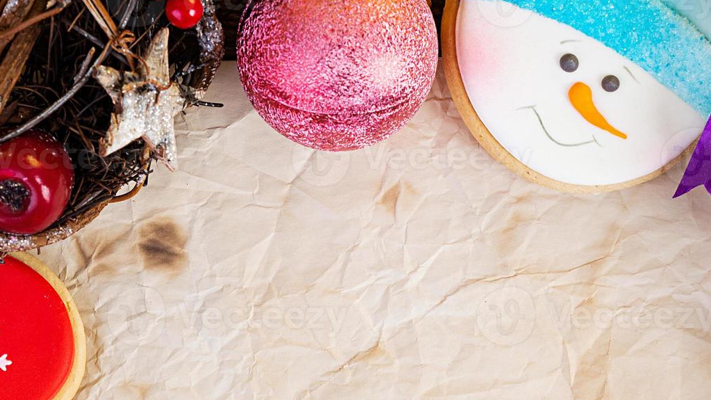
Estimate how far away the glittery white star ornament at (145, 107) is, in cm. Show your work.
Endpoints: (161, 29), (171, 169)
Actual size ≈ 4.2 cm
Apparent size = √((171 - 161)² + (169 - 29)²) = 140 px
Focal length ≈ 980 px
Distance from the camera = focal length · actual size / apparent size = 980 · 4.2 / 140 = 29.4 cm
